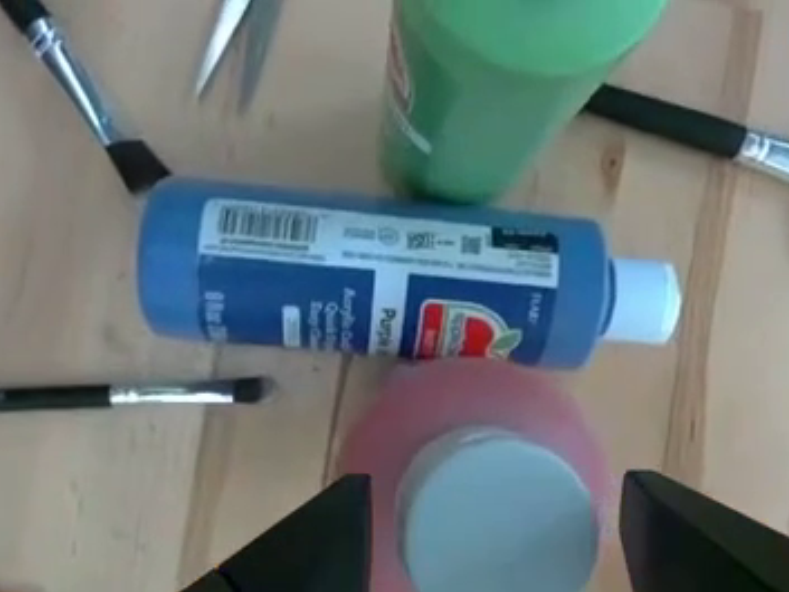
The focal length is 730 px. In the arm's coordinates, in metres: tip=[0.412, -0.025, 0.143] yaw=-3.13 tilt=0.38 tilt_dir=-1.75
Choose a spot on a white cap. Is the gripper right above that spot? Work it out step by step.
White cap: pixel (497, 528)
Spot straight below the gripper: (511, 514)
Gap right in the picture ≈ -0.004 m
Gap up in the picture ≈ 0.000 m
Picture right, in the arm's axes = (cos(yaw), sin(yaw)) = (cos(-3.13), sin(-3.13)) = (-1.000, -0.012)
Picture up, in the arm's axes = (-sin(yaw), cos(yaw)) = (0.012, -1.000)
Move = gap right × picture right + gap up × picture up = -0.004 × (-1.000, -0.012) + 0.000 × (0.012, -1.000) = (0.004, 0.000) m
Target = tip + move = (0.412, -0.025) + (0.004, 0.000) = (0.416, -0.025) m
Distance to move = √(0.004² + 0.000²) = 0.004 m
Lined up (within 0.02 m)? 0.004 < 0.02, so yes
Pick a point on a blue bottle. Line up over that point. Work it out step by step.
Blue bottle: pixel (392, 278)
Spot straight below the gripper: (511, 514)
Gap right in the picture ≈ -0.017 m
Gap up in the picture ≈ 0.051 m
Picture right, in the arm's axes = (cos(yaw), sin(yaw)) = (cos(-3.13), sin(-3.13)) = (-1.000, -0.012)
Picture up, in the arm's axes = (-sin(yaw), cos(yaw)) = (0.012, -1.000)
Move = gap right × picture right + gap up × picture up = -0.017 × (-1.000, -0.012) + 0.051 × (0.012, -1.000) = (0.018, -0.051) m
Target = tip + move = (0.412, -0.025) + (0.018, -0.051) = (0.430, -0.076) m
Distance to move = √(0.018² + (-0.051)²) = 0.054 m
Lined up already (within 0.02 m)? 0.054 ≥ 0.02, so no
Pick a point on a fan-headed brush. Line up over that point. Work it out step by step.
Fan-headed brush: pixel (783, 153)
Spot straight below the gripper: (511, 514)
Gap right in the picture ≈ 0.124 m
Gap up in the picture ≈ 0.108 m
Picture right, in the arm's axes = (cos(yaw), sin(yaw)) = (cos(-3.13), sin(-3.13)) = (-1.000, -0.012)
Picture up, in the arm's axes = (-sin(yaw), cos(yaw)) = (0.012, -1.000)
Move = gap right × picture right + gap up × picture up = 0.124 × (-1.000, -0.012) + 0.108 × (0.012, -1.000) = (-0.123, -0.109) m
Target = tip + move = (0.412, -0.025) + (-0.123, -0.109) = (0.289, -0.134) m
Distance to move = √((-0.123)² + (-0.109)²) = 0.164 m
Lined up already (within 0.02 m)? 0.164 ≥ 0.02, so no
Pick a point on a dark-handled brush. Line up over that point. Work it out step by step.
Dark-handled brush: pixel (56, 398)
Spot straight below the gripper: (511, 514)
Gap right in the picture ≈ -0.128 m
Gap up in the picture ≈ 0.016 m
Picture right, in the arm's axes = (cos(yaw), sin(yaw)) = (cos(-3.13), sin(-3.13)) = (-1.000, -0.012)
Picture up, in the arm's axes = (-sin(yaw), cos(yaw)) = (0.012, -1.000)
Move = gap right × picture right + gap up × picture up = -0.128 × (-1.000, -0.012) + 0.016 × (0.012, -1.000) = (0.128, -0.014) m
Target = tip + move = (0.412, -0.025) + (0.128, -0.014) = (0.540, -0.039) m
Distance to move = √(0.128² + (-0.014)²) = 0.129 m
Lined up already (within 0.02 m)? 0.129 ≥ 0.02, so no
